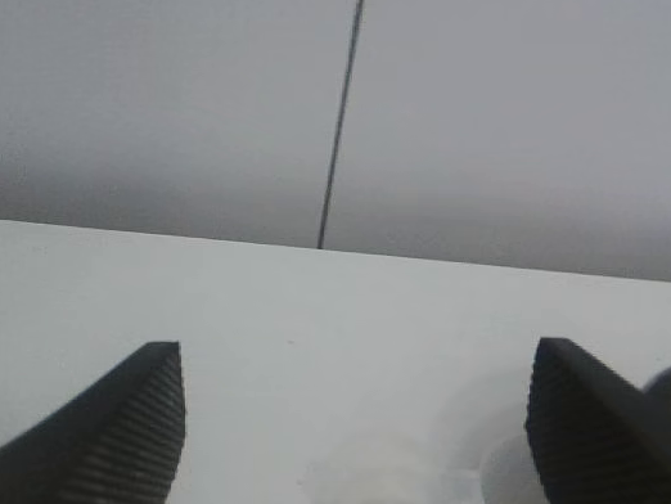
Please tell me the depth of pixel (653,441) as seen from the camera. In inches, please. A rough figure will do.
I'd estimate 3 inches.
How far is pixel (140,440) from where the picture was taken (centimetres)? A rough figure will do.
Close to 10 centimetres.
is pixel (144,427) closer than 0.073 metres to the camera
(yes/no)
no
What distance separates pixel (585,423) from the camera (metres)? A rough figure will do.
Maybe 0.10 metres.
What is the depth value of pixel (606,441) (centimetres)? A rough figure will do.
9 centimetres, roughly.
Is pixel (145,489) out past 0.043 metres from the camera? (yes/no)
yes
